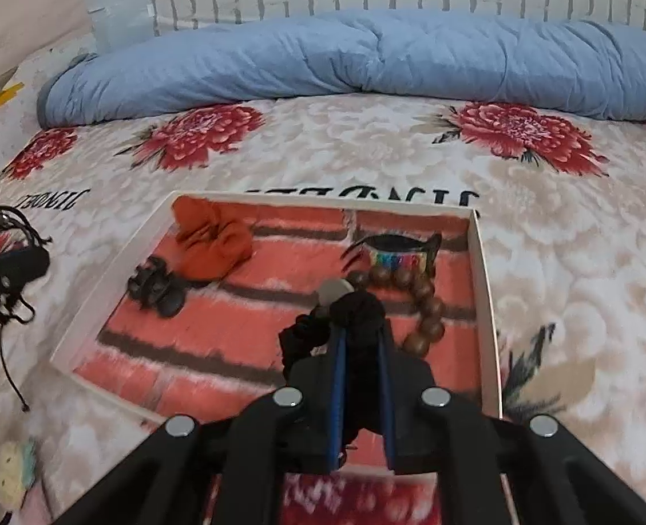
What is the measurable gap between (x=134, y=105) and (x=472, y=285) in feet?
2.66

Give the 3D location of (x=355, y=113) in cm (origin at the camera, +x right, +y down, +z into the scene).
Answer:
(5.3, -25.4, 56.5)

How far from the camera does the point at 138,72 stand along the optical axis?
67.3cm

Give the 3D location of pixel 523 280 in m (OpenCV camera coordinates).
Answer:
(0.179, 0.019, 0.280)

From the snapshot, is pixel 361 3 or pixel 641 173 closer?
pixel 641 173

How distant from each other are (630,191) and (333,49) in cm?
57.2

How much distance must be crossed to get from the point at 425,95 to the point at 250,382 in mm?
591

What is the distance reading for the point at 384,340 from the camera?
10.1 cm

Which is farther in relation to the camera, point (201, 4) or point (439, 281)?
point (201, 4)

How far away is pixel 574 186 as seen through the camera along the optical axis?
358mm

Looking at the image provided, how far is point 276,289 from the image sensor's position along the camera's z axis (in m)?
0.30

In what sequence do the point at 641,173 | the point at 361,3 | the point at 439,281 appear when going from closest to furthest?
the point at 439,281 < the point at 641,173 < the point at 361,3

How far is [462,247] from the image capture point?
31.7cm

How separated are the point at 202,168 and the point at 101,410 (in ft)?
1.20

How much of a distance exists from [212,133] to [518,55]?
59.8 centimetres

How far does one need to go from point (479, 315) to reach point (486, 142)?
0.32m

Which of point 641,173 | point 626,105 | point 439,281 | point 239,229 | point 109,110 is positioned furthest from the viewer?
point 109,110

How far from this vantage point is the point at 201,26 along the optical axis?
36.92 inches

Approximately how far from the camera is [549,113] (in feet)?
1.76

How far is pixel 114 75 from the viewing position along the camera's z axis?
2.254ft

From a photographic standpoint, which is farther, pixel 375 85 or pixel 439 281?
pixel 375 85

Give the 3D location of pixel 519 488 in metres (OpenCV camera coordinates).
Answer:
(0.039, 0.049, 0.054)

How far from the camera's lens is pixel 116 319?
11.43 inches
